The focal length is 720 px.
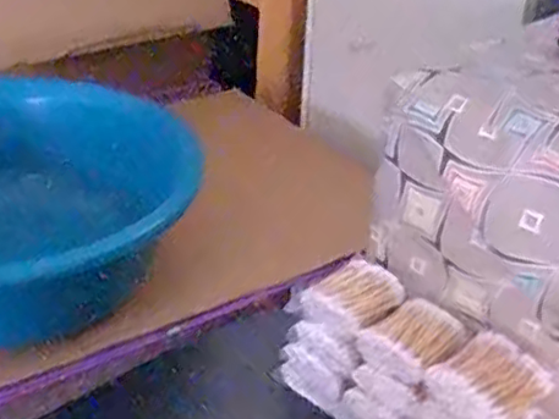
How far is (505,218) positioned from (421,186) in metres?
0.075

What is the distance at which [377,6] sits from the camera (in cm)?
101.6

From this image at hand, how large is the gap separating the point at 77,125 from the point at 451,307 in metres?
0.469

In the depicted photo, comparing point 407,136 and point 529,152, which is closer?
point 529,152

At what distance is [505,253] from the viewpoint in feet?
1.697

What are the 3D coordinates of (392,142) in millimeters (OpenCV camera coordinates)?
(87, -52, 568)

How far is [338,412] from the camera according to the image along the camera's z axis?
597mm

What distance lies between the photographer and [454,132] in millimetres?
518

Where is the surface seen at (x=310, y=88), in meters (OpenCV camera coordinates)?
(0.043, -0.171, 1.027)

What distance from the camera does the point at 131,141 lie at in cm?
88.6

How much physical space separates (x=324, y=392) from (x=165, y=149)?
440mm

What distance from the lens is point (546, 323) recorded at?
51.8 centimetres

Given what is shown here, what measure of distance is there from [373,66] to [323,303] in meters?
0.551

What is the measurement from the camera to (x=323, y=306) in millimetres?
590

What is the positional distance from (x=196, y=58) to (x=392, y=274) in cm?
67.6

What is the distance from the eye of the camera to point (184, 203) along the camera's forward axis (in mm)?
1012

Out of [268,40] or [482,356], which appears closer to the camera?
[482,356]

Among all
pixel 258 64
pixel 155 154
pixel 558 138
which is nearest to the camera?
pixel 558 138

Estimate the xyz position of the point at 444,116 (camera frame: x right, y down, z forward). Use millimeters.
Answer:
(117, -66, 523)

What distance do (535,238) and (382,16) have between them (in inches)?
23.75

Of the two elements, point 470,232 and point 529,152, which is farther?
point 470,232

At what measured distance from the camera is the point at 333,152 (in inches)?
43.68

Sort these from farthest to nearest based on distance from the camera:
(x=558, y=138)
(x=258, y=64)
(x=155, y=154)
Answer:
(x=258, y=64)
(x=155, y=154)
(x=558, y=138)
